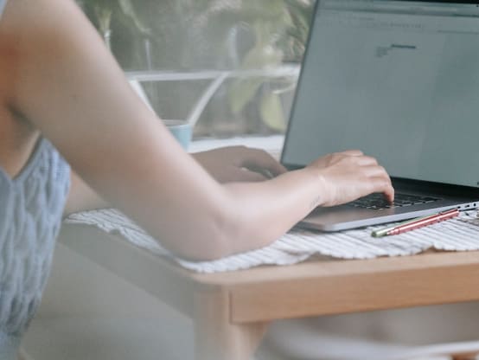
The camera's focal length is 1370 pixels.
**Question:** Roughly how far is the white striped placemat @ (342, 240) from the laptop keyboard @ (386, 204) in the actual scene?
**Answer:** Around 16 cm.

**Question:** Depth estimate for point (408, 64), please.
**Answer:** Around 169 cm.

**Question:** Any idea how far point (11, 138) is from point (321, 108)?
**Answer:** Around 60 cm.

